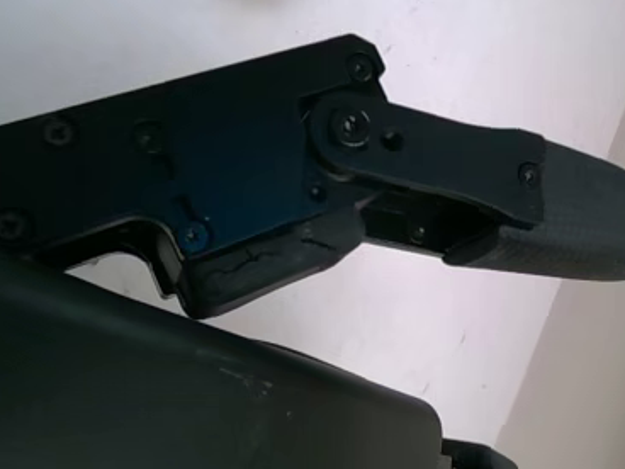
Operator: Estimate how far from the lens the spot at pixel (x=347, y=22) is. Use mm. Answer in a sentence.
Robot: The spot at pixel (x=347, y=22) is at a depth of 283 millimeters.
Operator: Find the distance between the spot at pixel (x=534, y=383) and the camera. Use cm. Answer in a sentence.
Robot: The spot at pixel (x=534, y=383) is at a depth of 64.5 centimeters.
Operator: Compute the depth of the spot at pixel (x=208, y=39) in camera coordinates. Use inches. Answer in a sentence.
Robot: From where the picture was taken, the spot at pixel (x=208, y=39) is about 9.0 inches away.
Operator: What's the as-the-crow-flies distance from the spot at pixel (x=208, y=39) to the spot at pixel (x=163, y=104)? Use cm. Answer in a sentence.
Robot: The 3D distance between the spot at pixel (x=208, y=39) and the spot at pixel (x=163, y=104) comes to 15.3 centimeters.
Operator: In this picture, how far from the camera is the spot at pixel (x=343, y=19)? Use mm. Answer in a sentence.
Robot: From where the picture was taken, the spot at pixel (x=343, y=19) is about 280 millimeters away.
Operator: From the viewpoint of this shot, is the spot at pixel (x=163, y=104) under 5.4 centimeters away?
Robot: no
